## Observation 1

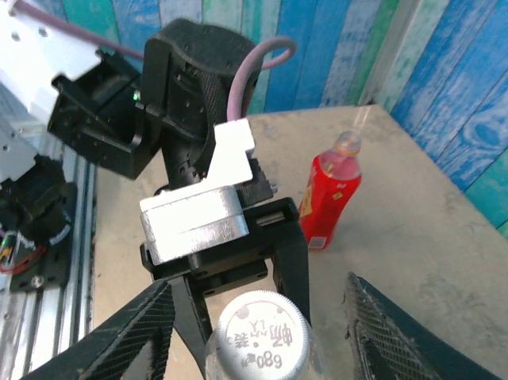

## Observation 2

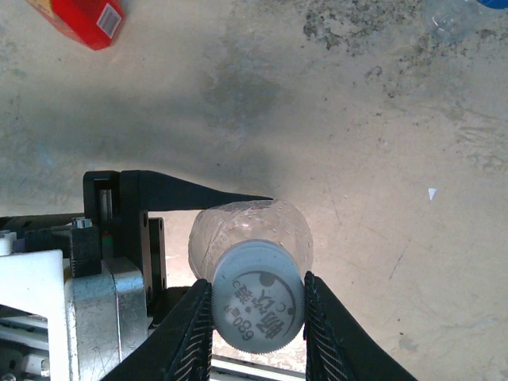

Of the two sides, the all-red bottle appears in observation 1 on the right.
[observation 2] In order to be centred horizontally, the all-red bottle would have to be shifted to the right.
